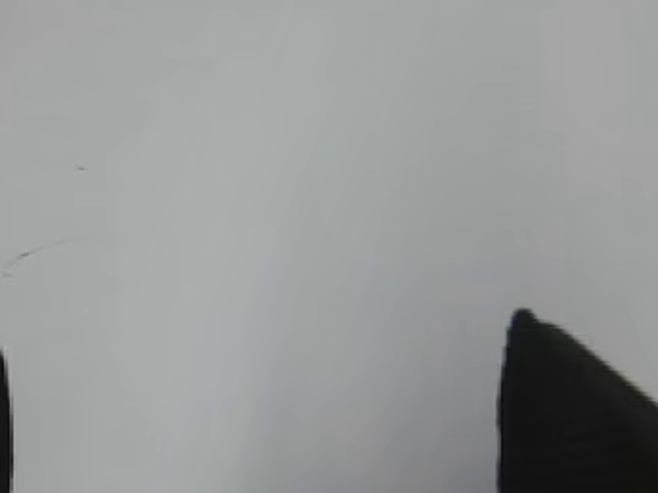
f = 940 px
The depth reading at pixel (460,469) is 34cm.
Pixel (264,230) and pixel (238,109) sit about 6cm from each other.
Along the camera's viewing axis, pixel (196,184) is 39cm out.
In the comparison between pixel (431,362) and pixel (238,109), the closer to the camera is pixel (431,362).
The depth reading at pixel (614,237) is 38cm.
